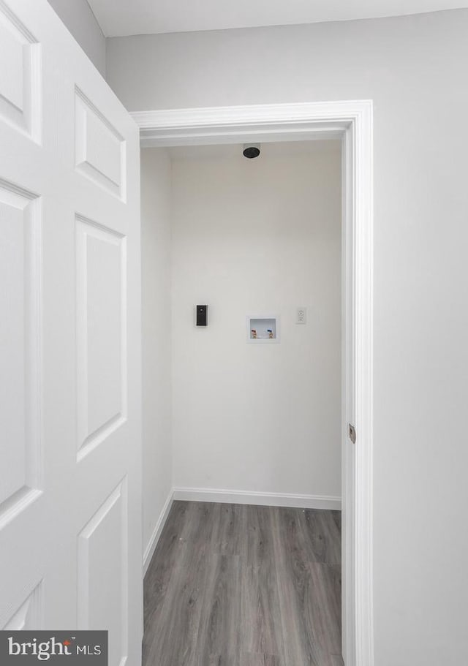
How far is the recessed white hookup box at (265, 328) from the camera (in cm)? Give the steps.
Edges: (247, 329), (279, 329)
Actual size ≈ 22.5 cm
Size in pixels = 279 − 247 = 32 px
Focal length ≈ 340 px
Depth = focal length × actual size ÷ size in pixels = 340 × 22.5 ÷ 32 = 239.1 cm
